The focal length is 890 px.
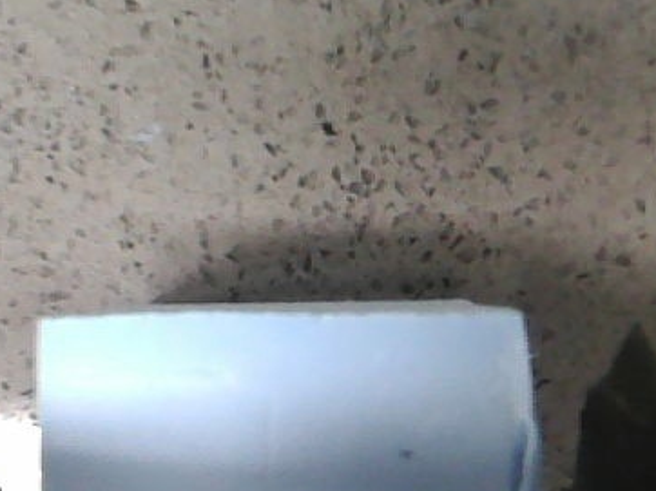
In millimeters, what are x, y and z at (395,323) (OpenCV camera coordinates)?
(8, 9, 106)

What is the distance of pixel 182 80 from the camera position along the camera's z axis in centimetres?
16.8

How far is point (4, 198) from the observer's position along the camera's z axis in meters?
0.168

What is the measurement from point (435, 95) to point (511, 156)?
18 millimetres

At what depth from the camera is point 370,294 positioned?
16.6cm

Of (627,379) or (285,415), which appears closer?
(285,415)

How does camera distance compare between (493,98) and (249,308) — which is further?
(493,98)

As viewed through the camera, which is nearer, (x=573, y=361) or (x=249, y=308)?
(x=249, y=308)

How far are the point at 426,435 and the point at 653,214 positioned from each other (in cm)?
8.2

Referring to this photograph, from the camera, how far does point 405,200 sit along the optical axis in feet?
0.548

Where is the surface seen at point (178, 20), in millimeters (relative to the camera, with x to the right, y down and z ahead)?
(-29, -43, 169)

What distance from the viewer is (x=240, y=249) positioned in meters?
0.167

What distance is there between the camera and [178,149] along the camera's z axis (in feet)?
0.550

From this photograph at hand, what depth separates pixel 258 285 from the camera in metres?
0.166

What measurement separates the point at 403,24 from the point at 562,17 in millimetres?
29

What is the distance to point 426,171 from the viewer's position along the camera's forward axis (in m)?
0.167

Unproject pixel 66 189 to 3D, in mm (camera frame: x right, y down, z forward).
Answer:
(-50, -11, 168)

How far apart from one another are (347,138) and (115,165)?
4.4 cm

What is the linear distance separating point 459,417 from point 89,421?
4.4 cm

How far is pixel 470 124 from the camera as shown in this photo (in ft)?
0.549

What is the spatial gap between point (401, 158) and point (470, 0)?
0.105ft
